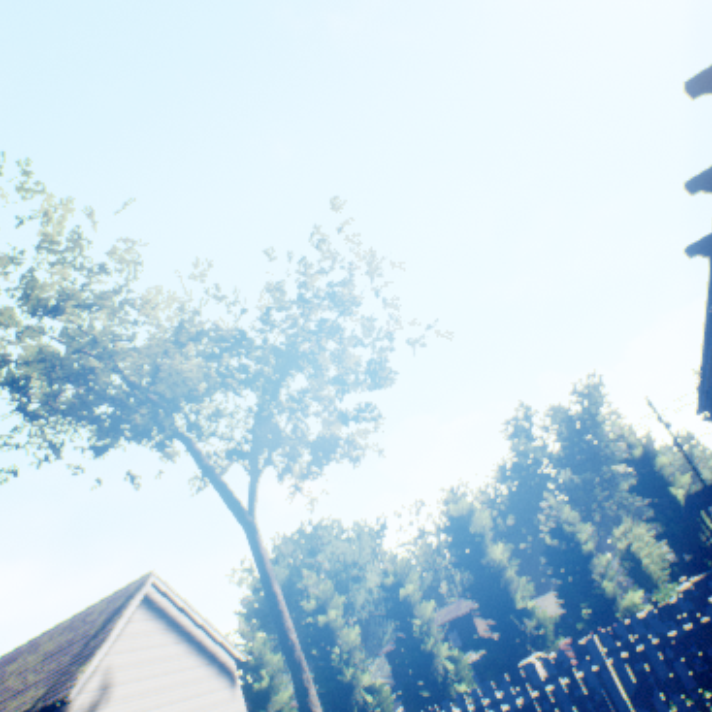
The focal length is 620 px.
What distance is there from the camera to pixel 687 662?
9.75 metres

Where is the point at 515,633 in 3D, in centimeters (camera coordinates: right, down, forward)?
(904, 1542, 3555)

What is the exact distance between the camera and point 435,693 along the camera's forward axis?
3555 cm

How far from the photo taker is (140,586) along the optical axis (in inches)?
1143

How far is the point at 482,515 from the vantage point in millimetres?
38195

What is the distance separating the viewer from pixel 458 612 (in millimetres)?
64774

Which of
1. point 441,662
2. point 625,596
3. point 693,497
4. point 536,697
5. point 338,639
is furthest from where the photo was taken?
point 338,639

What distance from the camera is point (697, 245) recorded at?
12.2 feet

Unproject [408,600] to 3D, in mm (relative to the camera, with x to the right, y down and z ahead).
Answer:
(3296, 14612, 38487)

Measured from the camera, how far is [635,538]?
55564 millimetres

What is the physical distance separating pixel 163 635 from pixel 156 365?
529 inches

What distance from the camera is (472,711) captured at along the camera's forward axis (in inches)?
322

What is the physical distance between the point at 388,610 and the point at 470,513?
7.69 metres

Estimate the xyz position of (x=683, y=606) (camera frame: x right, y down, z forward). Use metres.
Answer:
(3.92, 2.95, 7.40)

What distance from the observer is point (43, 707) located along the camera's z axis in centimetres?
2384

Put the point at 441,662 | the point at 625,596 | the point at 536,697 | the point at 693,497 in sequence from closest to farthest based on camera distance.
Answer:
the point at 536,697, the point at 693,497, the point at 625,596, the point at 441,662

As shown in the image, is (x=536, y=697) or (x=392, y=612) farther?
(x=392, y=612)

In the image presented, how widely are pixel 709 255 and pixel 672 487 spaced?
33268 mm

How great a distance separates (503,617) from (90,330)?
2698 centimetres

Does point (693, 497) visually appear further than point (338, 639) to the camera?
No

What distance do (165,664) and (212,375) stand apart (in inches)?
525

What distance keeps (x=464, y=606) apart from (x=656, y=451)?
37.7 meters
